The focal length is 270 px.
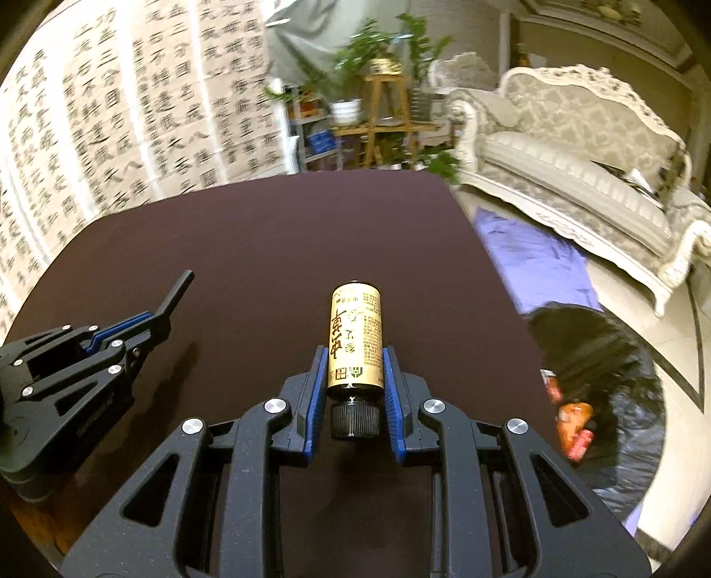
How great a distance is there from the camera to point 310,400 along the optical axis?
83 mm

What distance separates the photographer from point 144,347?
0.368 feet

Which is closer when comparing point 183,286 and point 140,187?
point 183,286

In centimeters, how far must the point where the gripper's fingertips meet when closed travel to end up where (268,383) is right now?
6.5

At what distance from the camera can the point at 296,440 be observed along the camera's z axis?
67mm

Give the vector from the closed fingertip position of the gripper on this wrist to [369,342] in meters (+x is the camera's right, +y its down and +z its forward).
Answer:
(0.004, -0.014, -0.017)

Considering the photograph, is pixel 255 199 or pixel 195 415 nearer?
pixel 195 415

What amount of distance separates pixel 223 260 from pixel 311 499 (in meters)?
0.220

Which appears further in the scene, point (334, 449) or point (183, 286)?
point (183, 286)

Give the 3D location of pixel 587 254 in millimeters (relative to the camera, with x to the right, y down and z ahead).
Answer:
(1331, -189, 1156)

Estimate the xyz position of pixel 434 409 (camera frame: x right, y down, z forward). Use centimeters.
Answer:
(2.4, 3.7, 7.6)

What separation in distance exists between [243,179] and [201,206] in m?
0.876

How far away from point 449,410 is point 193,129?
47.44 inches

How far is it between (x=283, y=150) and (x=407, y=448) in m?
1.343

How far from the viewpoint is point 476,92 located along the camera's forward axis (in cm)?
123.5

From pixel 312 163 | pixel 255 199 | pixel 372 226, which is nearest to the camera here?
pixel 372 226

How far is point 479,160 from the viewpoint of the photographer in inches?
55.57

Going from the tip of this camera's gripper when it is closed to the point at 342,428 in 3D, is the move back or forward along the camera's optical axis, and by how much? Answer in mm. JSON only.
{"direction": "back", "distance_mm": 34}

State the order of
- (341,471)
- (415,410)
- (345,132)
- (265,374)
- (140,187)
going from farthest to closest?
(345,132)
(140,187)
(265,374)
(341,471)
(415,410)

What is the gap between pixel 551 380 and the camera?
11.37 inches

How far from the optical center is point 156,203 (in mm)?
388

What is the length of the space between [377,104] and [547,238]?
1.163 m

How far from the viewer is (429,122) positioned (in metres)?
1.255

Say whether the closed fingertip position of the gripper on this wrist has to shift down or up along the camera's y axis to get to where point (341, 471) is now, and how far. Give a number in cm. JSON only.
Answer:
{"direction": "down", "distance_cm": 5.7}

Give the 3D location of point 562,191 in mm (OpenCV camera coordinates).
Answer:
(1075, -503, 1067)

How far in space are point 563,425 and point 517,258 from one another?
1080mm

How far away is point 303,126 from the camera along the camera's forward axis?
1.349 meters
